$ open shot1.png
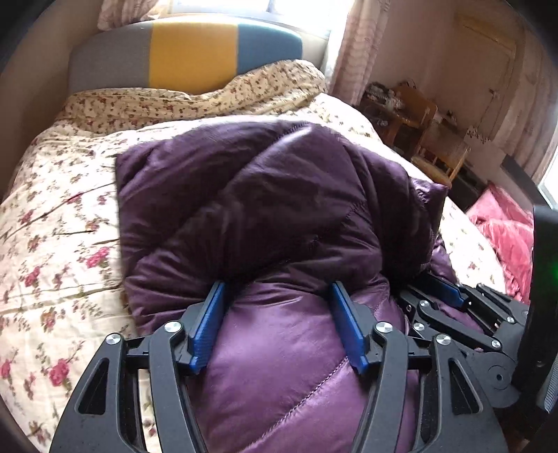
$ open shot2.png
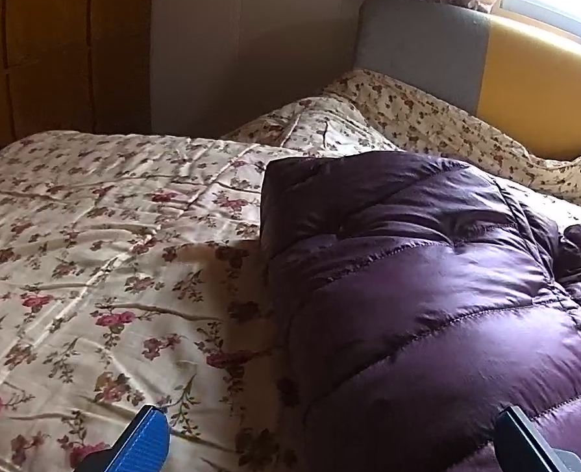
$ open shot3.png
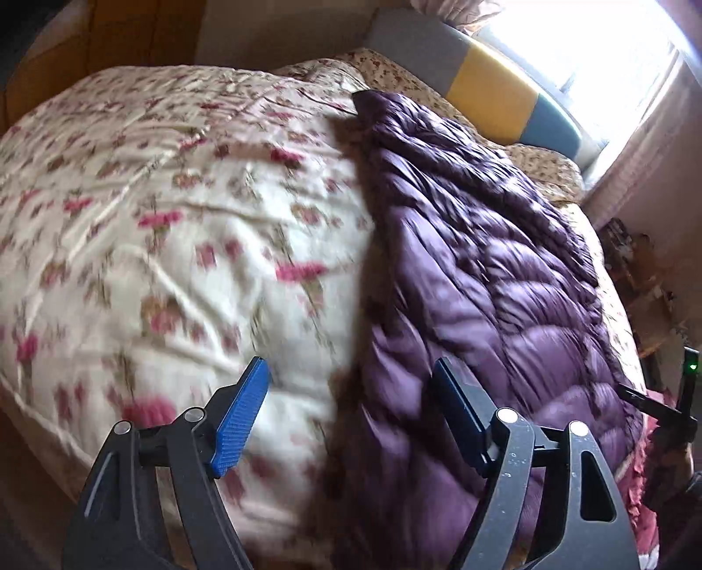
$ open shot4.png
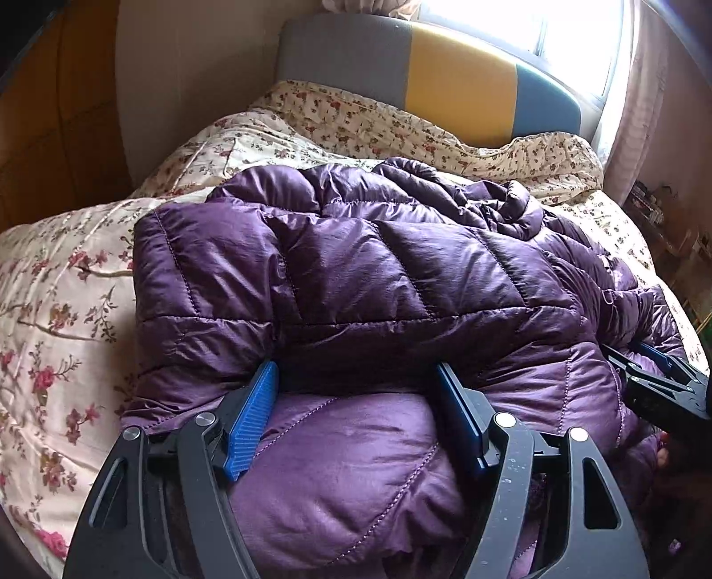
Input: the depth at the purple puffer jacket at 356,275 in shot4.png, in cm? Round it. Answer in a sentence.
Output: It's about 11 cm away.
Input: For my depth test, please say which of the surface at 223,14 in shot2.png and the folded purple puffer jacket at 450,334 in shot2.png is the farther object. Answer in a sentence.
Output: The more distant is the surface at 223,14 in shot2.png.
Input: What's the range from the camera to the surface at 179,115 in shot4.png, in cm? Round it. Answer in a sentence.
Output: I'd say 85 cm.
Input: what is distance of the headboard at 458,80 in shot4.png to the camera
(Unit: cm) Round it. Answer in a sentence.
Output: The headboard at 458,80 in shot4.png sits about 59 cm away.
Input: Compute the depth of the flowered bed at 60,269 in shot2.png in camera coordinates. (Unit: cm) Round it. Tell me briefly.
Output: Roughly 34 cm from the viewpoint.
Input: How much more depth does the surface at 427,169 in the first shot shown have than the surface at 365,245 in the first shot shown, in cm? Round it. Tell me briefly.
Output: Around 105 cm, I think.
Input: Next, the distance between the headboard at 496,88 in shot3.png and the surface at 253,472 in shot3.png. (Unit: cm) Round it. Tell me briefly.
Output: Approximately 129 cm.
